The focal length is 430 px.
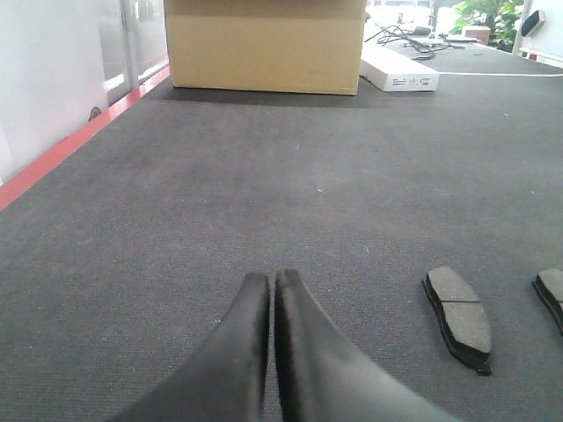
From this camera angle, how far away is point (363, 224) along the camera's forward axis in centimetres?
48.8

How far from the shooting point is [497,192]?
1.870 feet

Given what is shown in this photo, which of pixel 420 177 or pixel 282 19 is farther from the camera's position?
pixel 282 19

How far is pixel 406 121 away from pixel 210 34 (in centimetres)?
49.6

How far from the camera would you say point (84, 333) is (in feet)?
1.091

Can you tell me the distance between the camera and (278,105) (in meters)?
0.956

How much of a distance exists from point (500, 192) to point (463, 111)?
427 mm

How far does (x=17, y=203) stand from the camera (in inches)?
20.37

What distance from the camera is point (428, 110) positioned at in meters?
0.942

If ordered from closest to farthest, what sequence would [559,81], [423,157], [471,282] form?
[471,282], [423,157], [559,81]

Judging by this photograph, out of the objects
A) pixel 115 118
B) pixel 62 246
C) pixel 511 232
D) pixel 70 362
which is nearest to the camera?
pixel 70 362

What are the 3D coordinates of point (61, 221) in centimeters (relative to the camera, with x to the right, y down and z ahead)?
(-23.1, 3.2, 48.2)

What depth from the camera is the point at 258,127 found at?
0.804 m

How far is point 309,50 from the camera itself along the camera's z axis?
1.016 metres

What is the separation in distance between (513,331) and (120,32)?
3.361 feet

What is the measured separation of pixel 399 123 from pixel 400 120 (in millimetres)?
23

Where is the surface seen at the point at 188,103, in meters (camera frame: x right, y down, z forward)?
(-0.180, -0.197, 0.956)

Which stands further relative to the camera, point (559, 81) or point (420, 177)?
point (559, 81)

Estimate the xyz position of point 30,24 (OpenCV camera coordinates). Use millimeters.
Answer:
(-357, -251, 650)

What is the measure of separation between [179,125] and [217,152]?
0.167 metres

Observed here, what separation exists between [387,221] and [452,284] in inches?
5.16

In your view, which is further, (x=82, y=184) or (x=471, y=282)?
(x=82, y=184)

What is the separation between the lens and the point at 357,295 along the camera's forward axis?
37.8 cm
